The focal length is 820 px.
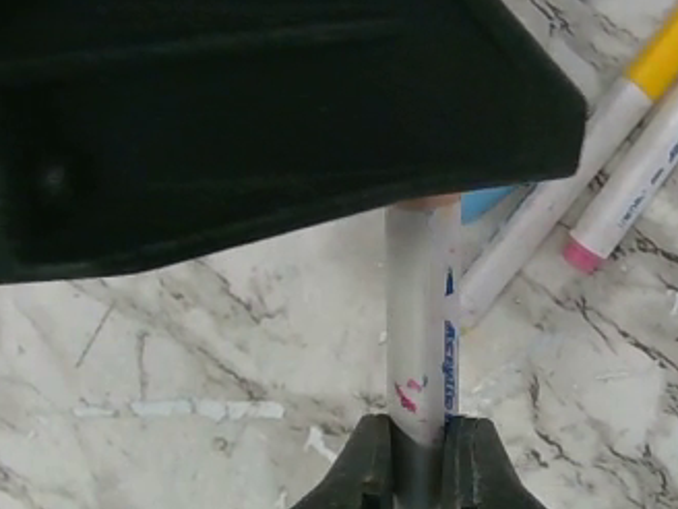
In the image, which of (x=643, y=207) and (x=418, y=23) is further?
(x=643, y=207)

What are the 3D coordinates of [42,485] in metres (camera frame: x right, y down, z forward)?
(-0.115, 0.090, 0.330)

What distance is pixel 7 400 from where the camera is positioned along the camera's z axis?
33.7 cm

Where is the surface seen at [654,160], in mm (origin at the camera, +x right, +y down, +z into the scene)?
(88, -27, 222)

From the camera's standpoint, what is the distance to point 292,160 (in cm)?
11.1

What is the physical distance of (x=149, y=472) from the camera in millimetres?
307

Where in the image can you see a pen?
(422, 317)

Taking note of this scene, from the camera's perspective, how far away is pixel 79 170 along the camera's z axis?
0.344 ft

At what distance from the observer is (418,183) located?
11.7cm

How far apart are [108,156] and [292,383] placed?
0.607 feet

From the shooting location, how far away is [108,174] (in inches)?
4.16

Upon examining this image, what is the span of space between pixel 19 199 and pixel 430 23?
2.10 inches

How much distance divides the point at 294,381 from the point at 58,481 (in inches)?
4.42

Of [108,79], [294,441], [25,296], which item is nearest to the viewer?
[108,79]

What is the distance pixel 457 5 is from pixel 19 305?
27.0 cm

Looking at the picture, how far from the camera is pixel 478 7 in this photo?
4.21 inches

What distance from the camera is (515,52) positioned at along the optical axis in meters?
0.111

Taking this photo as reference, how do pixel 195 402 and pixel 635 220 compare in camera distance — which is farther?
pixel 195 402
